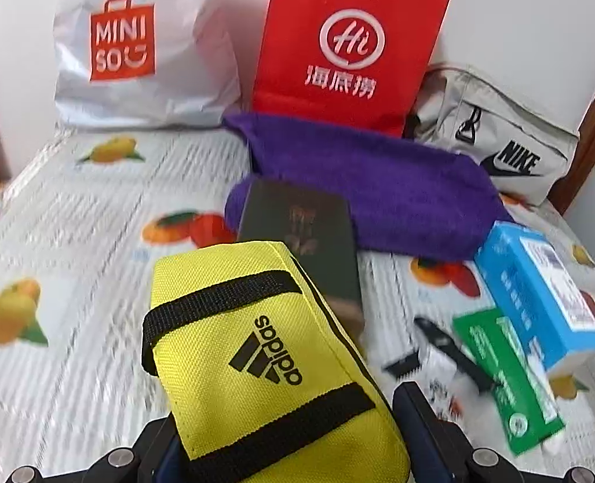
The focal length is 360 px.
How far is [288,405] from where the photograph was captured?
0.280 ft

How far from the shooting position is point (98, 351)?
19.6 cm

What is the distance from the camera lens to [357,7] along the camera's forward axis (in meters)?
0.388

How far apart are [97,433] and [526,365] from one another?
1.015ft

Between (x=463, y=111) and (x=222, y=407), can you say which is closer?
(x=222, y=407)

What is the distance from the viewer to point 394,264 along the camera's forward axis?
32.6 centimetres

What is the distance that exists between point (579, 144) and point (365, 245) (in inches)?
28.32

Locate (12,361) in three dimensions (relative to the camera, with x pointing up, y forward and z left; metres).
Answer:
(-0.070, 0.170, 0.192)

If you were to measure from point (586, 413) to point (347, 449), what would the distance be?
0.335 meters

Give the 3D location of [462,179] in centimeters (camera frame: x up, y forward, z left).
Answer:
(9.8, 47.9, -24.0)

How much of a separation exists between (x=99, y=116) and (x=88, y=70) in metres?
0.072

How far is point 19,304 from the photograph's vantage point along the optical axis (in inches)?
8.01

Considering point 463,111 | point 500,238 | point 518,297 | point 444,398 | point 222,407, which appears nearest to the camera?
point 222,407

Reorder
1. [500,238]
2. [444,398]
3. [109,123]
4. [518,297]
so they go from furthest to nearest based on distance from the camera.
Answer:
[109,123] → [500,238] → [518,297] → [444,398]

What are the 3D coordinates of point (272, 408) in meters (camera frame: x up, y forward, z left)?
(-0.043, 0.084, 0.007)

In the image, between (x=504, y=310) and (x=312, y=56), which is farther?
(x=312, y=56)

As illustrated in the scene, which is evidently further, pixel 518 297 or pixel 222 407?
pixel 518 297

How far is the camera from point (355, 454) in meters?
0.079

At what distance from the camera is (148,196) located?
326mm

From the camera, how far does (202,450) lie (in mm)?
75

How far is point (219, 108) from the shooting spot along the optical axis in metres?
0.444

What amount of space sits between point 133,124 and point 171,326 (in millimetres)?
403

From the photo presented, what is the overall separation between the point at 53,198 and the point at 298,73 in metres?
0.342
